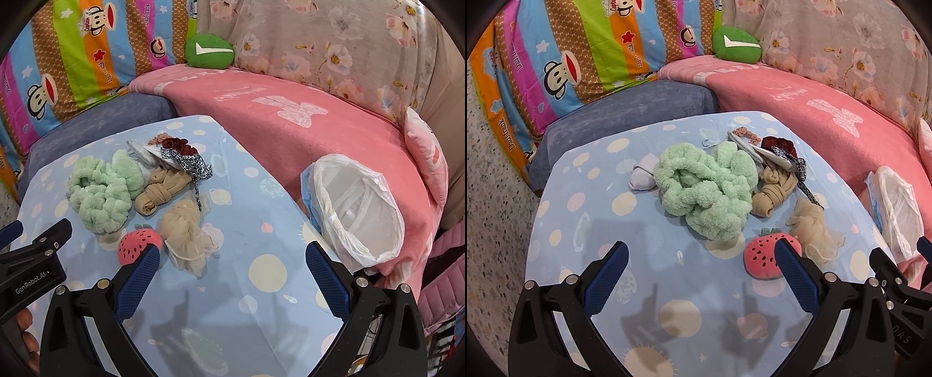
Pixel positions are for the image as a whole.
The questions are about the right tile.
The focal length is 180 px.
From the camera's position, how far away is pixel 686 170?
25.2cm

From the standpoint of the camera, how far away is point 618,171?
0.339m

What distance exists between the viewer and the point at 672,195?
0.222m

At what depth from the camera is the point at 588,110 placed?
2.100ft

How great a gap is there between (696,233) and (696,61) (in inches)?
40.55

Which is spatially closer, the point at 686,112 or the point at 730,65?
the point at 686,112

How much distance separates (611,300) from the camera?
179 millimetres

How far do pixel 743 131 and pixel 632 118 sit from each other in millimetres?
378

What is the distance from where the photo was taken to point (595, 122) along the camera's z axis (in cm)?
50.8

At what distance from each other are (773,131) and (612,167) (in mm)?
401

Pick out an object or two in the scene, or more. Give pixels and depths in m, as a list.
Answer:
- green towel (708, 185): 0.214 m

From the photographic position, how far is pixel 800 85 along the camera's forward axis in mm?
664

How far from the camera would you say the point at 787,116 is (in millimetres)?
491

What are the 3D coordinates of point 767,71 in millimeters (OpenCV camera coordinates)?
(380, -656, 797)

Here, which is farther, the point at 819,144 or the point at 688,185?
the point at 819,144

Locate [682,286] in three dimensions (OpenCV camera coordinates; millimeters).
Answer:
(-22, 121, 196)

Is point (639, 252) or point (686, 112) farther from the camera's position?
point (686, 112)

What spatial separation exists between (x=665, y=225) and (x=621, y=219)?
0.246ft
